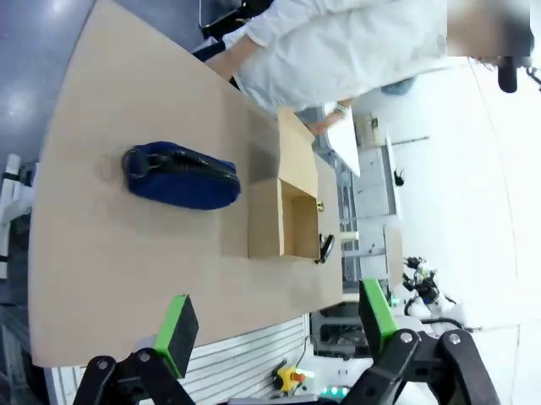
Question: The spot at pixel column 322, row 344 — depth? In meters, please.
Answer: approximately 2.806 meters

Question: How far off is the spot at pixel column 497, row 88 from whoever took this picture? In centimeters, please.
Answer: approximately 358.3 centimeters

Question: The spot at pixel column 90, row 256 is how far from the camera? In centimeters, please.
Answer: approximately 37.3 centimeters

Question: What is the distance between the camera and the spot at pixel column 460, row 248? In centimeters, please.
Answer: approximately 367.9 centimeters

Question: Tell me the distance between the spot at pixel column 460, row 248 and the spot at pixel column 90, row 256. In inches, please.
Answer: approximately 174.0 inches

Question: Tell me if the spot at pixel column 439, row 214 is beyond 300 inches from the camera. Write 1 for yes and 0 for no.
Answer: 0

